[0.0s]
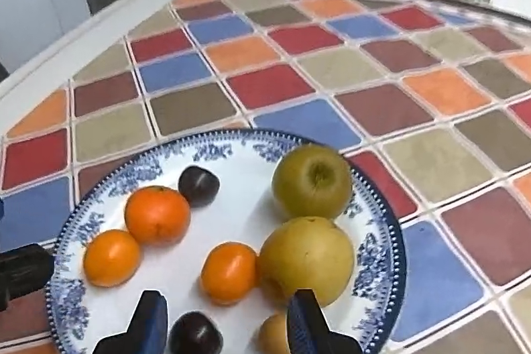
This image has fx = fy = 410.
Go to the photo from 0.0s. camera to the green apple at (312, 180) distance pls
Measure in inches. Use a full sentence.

In camera coordinates, the green apple at (312, 180) has a depth of 8.9 inches.

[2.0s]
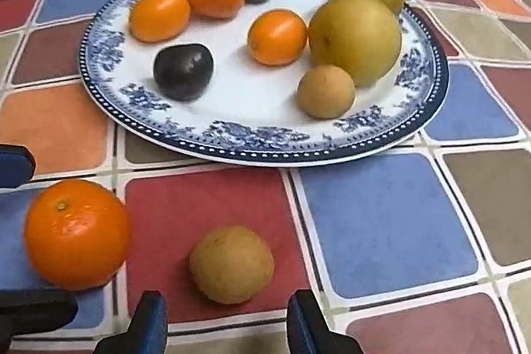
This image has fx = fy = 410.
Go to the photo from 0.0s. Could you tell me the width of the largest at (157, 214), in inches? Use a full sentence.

The real width of the largest at (157, 214) is roughly 1.6 inches.

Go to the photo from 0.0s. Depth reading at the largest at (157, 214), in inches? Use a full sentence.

The camera sees the largest at (157, 214) at a depth of 9.4 inches.

